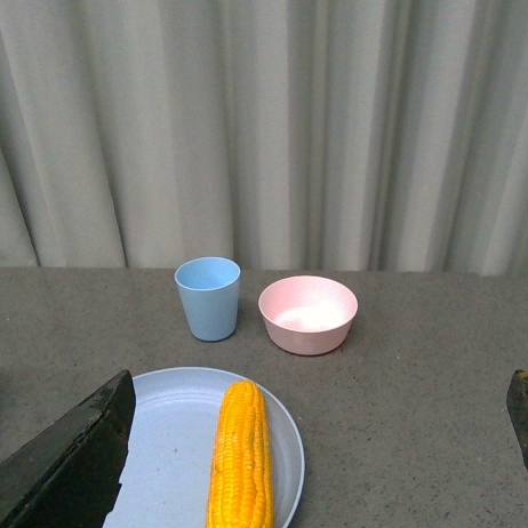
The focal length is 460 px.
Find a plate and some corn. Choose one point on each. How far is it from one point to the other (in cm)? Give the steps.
Plate: at (166, 458), depth ≈ 40.6 cm
Corn: at (241, 463), depth ≈ 34.6 cm
Offset across the image ≈ 7.5 cm
Depth offset = 40.6 - 34.6 = 6.0 cm
Straight-line distance = sqrt(offset across the image^2 + depth offset^2) = sqrt(7.5^2 + 6.0^2) = 9.6 cm
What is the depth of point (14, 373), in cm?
51.2
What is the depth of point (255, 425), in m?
0.385
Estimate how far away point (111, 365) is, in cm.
52.3
